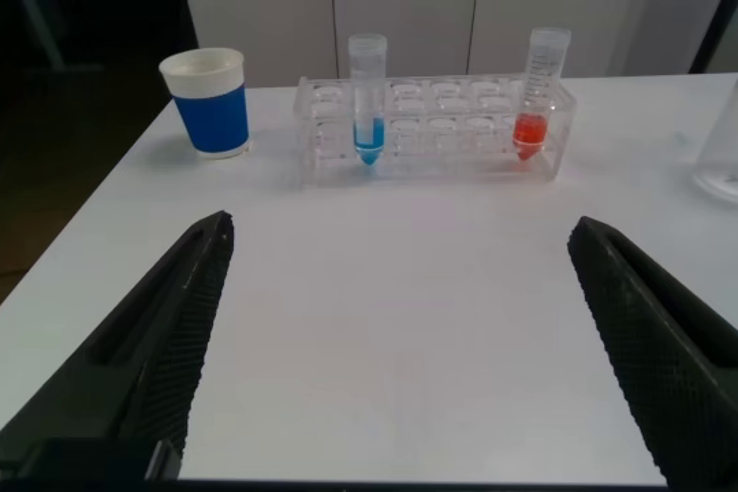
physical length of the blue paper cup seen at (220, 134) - 10.8 centimeters
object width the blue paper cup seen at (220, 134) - 6.3 centimeters
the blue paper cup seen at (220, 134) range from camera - 44.1 centimeters
